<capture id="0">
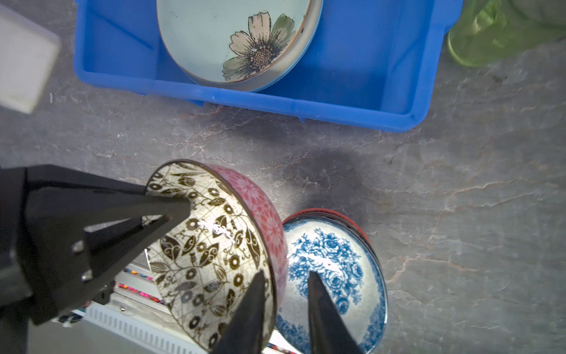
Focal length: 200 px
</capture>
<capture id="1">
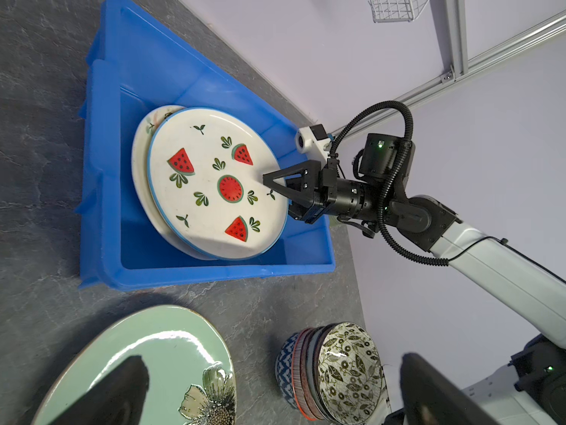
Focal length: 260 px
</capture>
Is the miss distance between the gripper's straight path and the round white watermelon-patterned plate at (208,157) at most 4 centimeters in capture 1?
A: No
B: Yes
A: No
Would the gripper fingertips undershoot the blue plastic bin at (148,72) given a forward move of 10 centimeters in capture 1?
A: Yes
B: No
A: Yes
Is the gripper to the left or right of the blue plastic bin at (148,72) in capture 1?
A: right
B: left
A: right
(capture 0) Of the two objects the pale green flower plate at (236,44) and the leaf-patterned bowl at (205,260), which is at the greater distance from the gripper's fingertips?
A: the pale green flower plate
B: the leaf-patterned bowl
A: the pale green flower plate
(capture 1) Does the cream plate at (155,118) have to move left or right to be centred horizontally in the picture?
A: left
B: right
B: right
